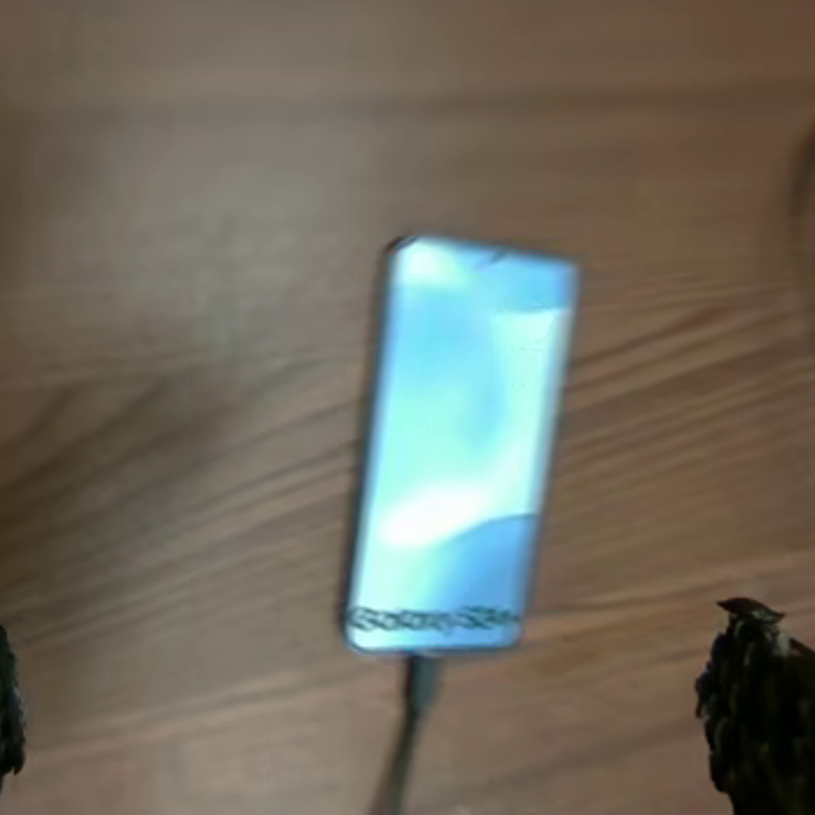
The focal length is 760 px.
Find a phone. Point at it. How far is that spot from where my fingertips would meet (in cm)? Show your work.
Where the fingertips would meet: pixel (333, 664), depth ~ 9.5 cm
Phone: pixel (482, 300), depth ~ 28.3 cm
Forward = object depth - fingertip depth = 28.3 - 9.5 = 18.8 cm
Right of the fingertips ~ 5.4 cm
Down from the fingertips ~ -6.9 cm
Total distance = sqrt(forward**2 + right**2 + down**2) = sqrt(18.8**2 + 5.4**2 + (-6.9)**2) = 20.7 cm
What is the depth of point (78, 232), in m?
0.24
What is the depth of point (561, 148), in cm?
29.5
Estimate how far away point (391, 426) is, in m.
0.28
